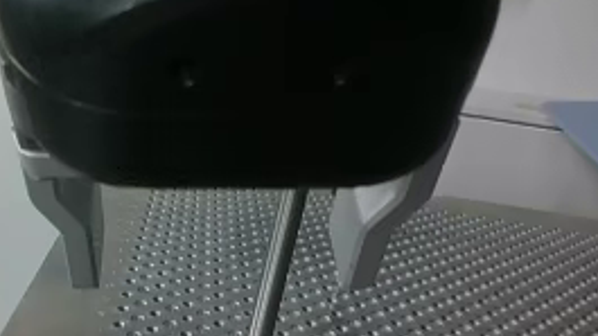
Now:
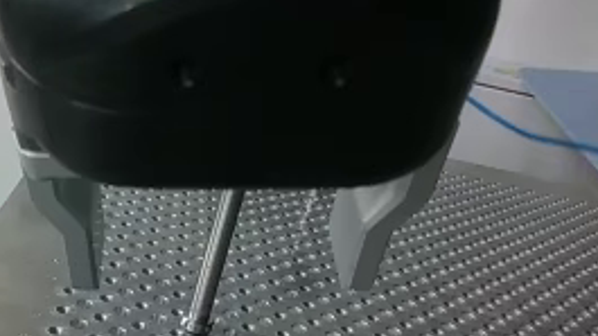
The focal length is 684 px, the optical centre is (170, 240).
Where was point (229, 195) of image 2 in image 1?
[271, 270]
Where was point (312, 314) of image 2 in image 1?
out of view
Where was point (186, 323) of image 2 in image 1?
out of view
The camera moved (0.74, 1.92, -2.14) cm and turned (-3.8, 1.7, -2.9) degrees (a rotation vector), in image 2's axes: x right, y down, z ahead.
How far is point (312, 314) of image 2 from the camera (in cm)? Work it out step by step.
In image 1: out of view, so can't triangulate
Depth ~ 40.6 cm
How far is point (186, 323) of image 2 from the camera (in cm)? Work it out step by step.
In image 1: out of view, so can't triangulate
Depth ~ 36.4 cm
